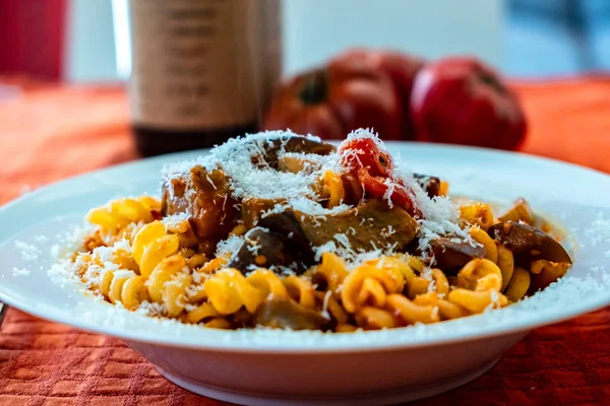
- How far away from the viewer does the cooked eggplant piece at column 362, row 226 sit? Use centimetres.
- 46.6 cm
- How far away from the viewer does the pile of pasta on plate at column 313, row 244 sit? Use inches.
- 18.0 in
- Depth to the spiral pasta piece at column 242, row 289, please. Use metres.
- 0.428 m
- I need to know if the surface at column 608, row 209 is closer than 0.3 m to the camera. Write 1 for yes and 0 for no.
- 0
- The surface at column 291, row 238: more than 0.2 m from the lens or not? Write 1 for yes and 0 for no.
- 1
